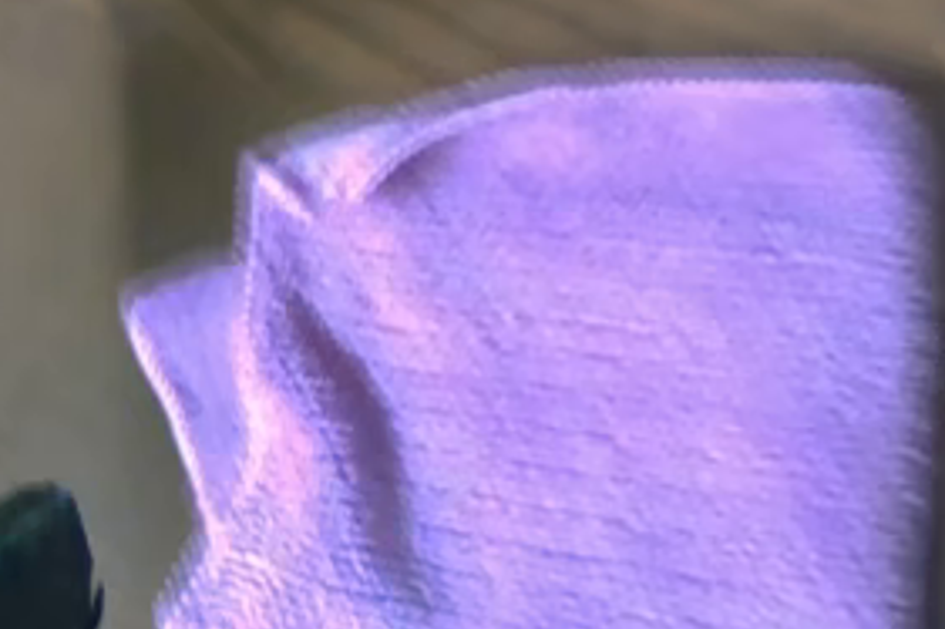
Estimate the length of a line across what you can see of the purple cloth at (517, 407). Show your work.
Real span ~ 15.7 cm
Opposite edges: (159, 394), (929, 422)
Span in the image = sqrt((929 - 159)**2 + (422 - 394)**2) = 771 px
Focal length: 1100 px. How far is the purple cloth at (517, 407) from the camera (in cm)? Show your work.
Distance from the camera = focal length * real span / span in the image = 1100 * 15.7 / 771 = 22.4 cm
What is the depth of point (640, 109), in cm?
21.3
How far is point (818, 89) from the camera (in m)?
0.209
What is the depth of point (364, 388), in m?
0.216
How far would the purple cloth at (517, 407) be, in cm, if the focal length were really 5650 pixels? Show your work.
Distance from the camera = focal length * real span / span in the image = 5650 * 15.7 / 771 = 115.1 cm
